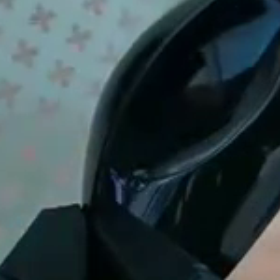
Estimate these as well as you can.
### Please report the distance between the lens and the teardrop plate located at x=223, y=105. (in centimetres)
12.5cm

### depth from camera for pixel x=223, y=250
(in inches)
5.2in

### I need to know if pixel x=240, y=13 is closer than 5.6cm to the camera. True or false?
false

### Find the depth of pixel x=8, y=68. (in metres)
0.153m

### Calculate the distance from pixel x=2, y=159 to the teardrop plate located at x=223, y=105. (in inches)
2.3in

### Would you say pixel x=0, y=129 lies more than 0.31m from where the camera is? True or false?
false

